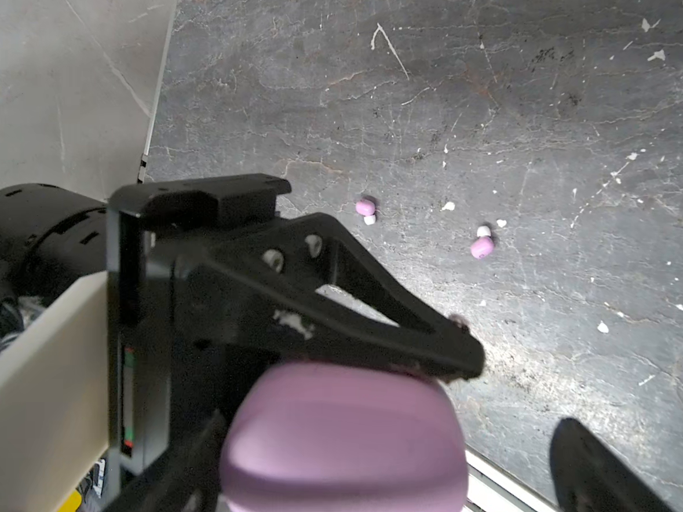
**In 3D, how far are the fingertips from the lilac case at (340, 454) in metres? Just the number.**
0.014

